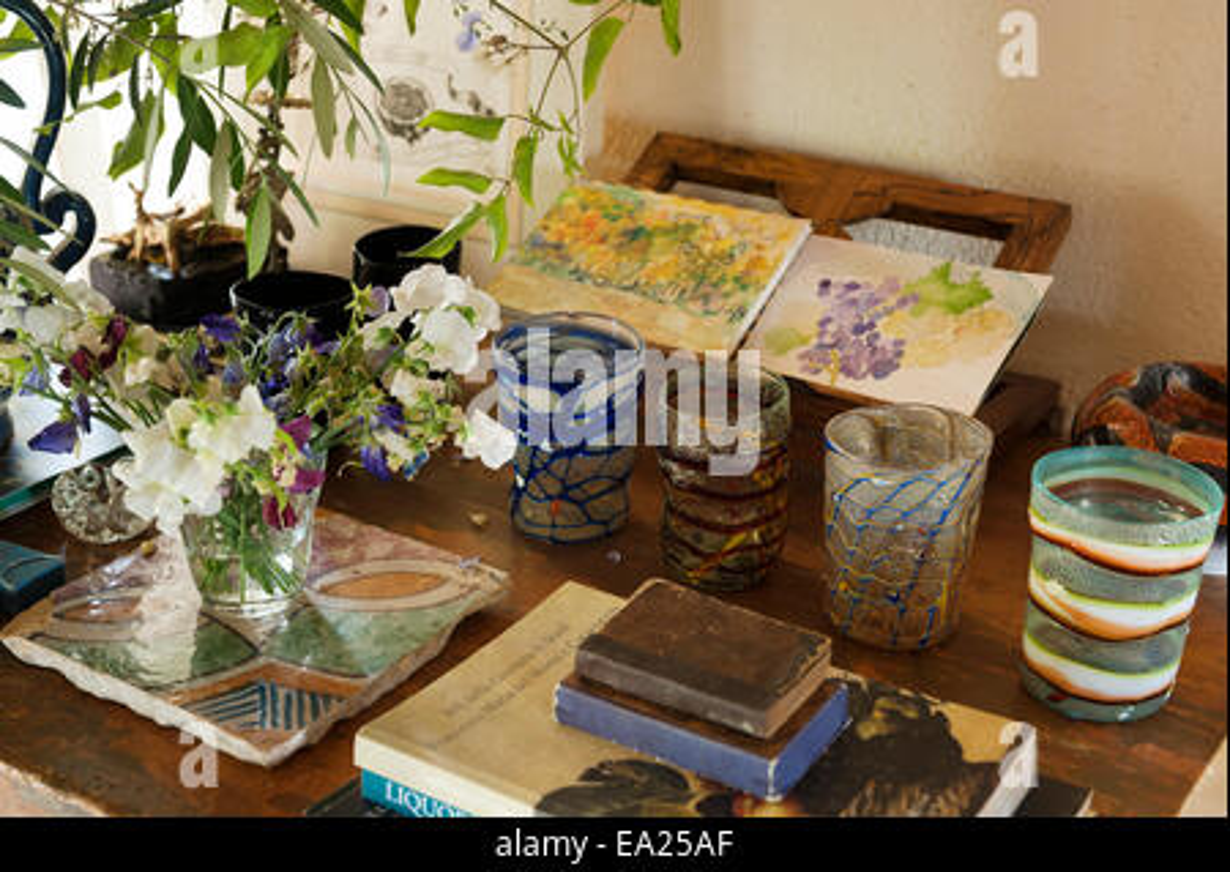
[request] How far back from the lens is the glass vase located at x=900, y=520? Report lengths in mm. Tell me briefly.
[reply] Depth: 948 millimetres.
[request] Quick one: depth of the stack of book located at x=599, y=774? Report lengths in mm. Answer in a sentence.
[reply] It's 846 millimetres away.
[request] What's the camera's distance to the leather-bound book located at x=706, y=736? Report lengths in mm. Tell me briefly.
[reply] About 839 millimetres.
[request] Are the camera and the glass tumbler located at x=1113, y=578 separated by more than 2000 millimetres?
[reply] No
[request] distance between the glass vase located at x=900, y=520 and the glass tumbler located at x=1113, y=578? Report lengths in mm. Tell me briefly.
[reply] Close to 96 millimetres.
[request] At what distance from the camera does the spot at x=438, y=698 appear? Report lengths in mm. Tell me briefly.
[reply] About 887 millimetres.
